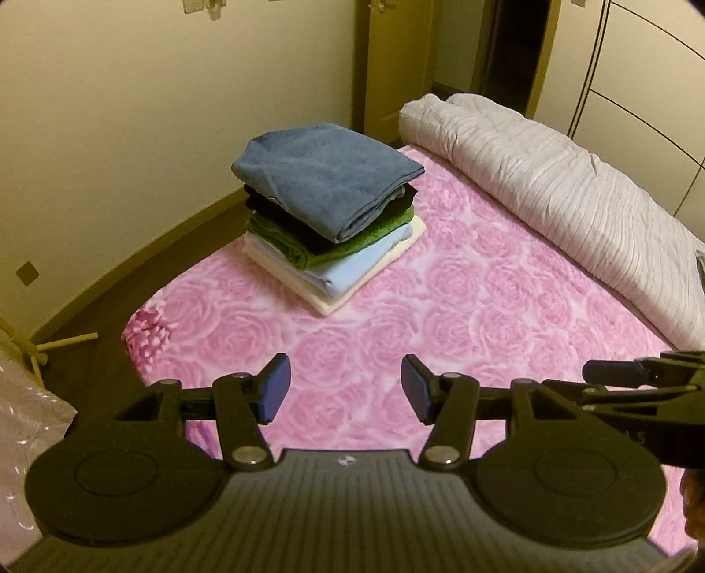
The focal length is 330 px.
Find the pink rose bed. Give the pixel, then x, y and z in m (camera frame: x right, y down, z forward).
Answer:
(463, 318), at (0.224, 0.072, 0.596)

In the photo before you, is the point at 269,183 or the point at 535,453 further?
the point at 269,183

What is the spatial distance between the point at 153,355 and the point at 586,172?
50.60 inches

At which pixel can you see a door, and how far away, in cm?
(379,62), 154.9 cm

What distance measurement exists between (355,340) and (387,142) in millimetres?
1874

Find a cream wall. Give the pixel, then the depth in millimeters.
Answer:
[132,110], 934 millimeters

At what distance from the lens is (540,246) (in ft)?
2.398

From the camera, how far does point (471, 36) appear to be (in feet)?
8.101

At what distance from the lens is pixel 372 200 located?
1.519 feet

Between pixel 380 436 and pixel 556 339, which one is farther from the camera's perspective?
pixel 556 339

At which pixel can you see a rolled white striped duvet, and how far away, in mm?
(551, 176), 740 mm

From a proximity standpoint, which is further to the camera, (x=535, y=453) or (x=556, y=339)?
(x=556, y=339)

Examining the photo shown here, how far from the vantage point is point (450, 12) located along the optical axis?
2.385 metres

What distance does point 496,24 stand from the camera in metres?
2.278

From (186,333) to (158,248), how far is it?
1.108 metres

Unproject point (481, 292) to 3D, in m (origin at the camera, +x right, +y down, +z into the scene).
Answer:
(0.281, 0.024, 0.640)

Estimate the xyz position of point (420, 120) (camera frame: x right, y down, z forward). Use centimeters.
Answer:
(23.2, -49.6, 91.3)

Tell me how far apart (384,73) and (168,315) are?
1.781 m

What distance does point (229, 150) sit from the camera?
1428mm

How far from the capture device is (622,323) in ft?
1.882

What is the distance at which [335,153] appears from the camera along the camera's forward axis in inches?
21.02
